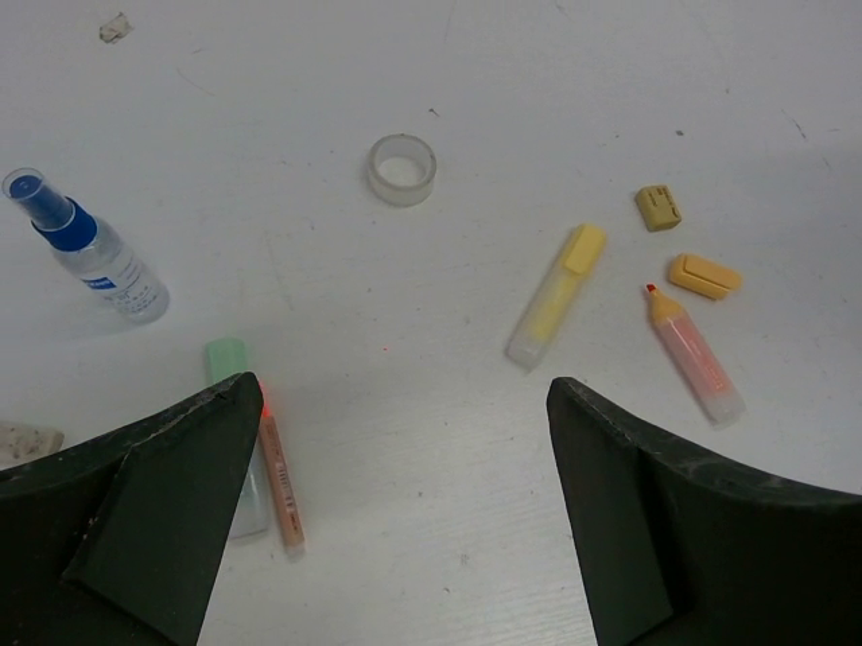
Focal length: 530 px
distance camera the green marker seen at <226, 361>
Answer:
32.6 cm
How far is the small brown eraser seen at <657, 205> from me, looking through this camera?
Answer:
39.5 cm
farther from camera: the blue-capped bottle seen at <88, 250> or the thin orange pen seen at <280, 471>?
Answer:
the thin orange pen
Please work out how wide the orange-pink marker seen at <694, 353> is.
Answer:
2.5 cm
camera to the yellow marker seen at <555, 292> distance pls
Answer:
36.1 cm
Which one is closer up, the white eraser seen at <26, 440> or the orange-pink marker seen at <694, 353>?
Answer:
the white eraser
